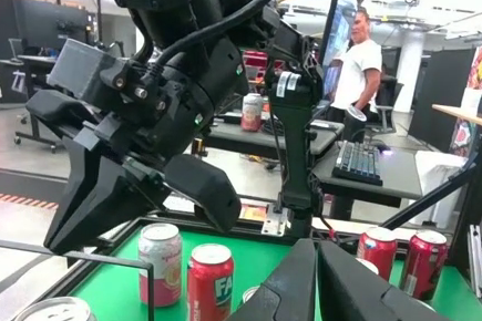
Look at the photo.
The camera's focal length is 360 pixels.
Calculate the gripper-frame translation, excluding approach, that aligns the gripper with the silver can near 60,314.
That's 19.7 centimetres to the left and 14.3 centimetres down.
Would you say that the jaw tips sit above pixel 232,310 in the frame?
Yes.
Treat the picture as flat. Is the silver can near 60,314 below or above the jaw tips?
The silver can near 60,314 appears below the jaw tips in the picture.
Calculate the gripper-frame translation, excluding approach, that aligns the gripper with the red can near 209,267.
That's 11.0 centimetres to the left and 20.3 centimetres down.
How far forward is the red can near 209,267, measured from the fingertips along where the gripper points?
32.1 centimetres in the pointing direction.
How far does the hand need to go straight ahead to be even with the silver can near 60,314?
Estimated 14.8 centimetres.
